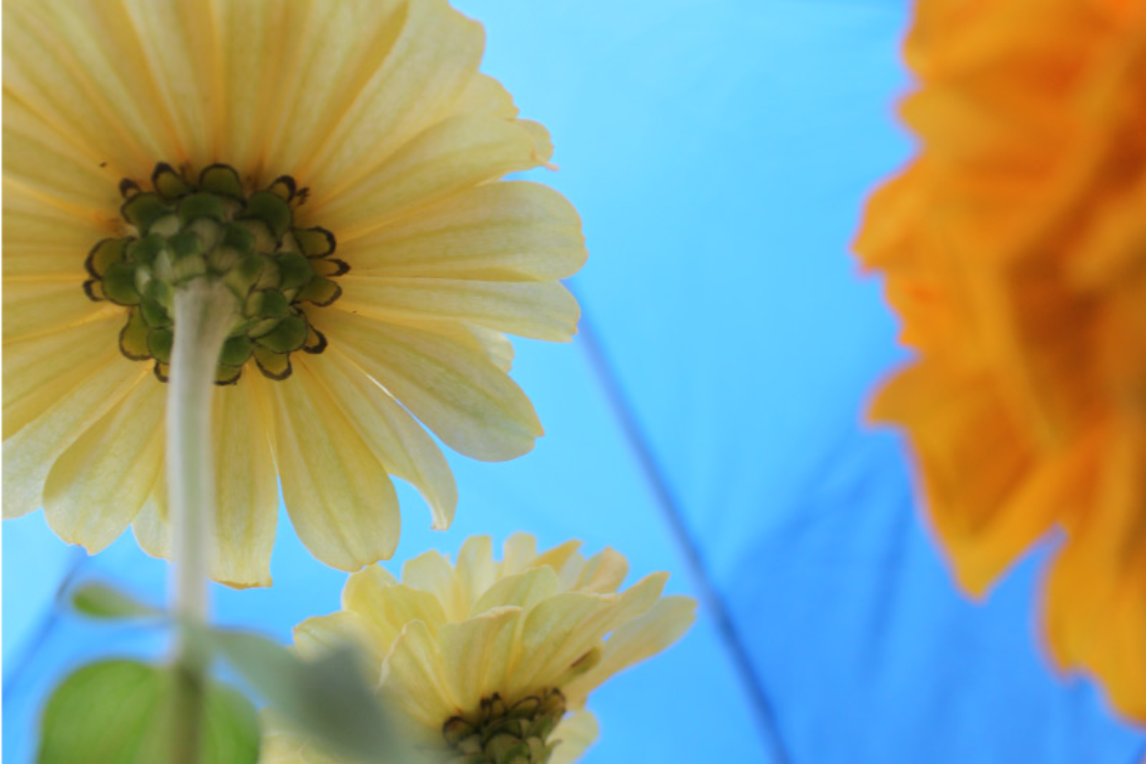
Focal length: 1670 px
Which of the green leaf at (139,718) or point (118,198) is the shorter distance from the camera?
The green leaf at (139,718)
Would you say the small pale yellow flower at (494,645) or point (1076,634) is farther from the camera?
The small pale yellow flower at (494,645)
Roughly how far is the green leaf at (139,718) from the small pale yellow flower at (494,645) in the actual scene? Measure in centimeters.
4.9 centimeters
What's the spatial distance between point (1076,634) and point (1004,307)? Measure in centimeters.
2.1 centimeters
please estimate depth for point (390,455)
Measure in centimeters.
15.7 centimeters
